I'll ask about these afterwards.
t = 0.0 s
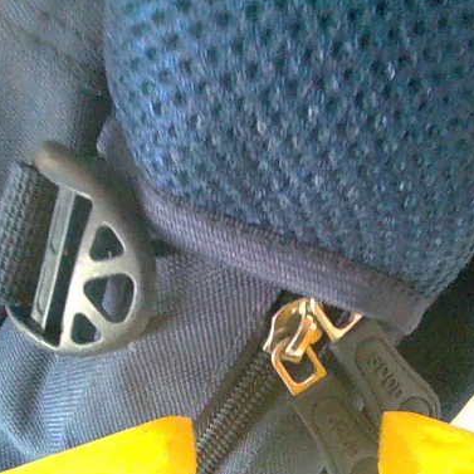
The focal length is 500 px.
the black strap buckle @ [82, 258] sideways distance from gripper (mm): left: 34
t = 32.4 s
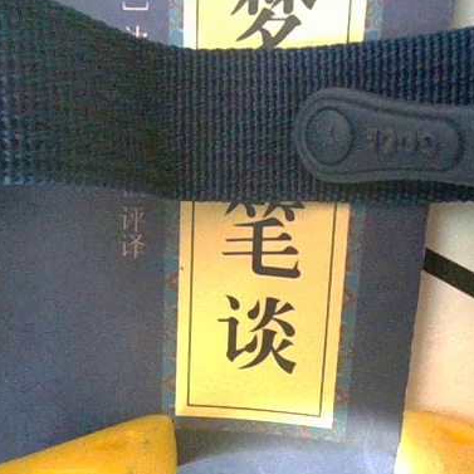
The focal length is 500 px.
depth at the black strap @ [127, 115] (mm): 75
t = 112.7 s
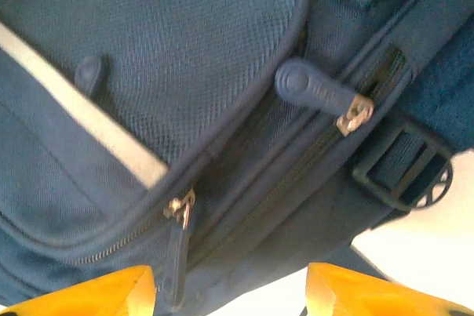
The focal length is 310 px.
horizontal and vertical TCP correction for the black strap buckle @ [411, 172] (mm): right: 82, up: 9
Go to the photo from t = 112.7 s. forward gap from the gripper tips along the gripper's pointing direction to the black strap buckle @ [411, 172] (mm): 54
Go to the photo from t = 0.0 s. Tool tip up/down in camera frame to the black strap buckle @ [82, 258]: up
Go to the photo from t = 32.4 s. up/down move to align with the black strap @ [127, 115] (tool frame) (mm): up: 58
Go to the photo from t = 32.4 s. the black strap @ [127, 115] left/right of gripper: left
